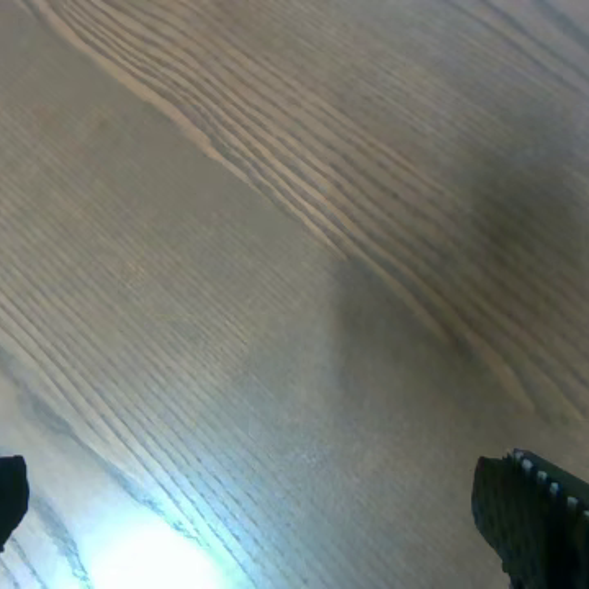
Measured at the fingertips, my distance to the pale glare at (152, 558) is 24.2 cm.
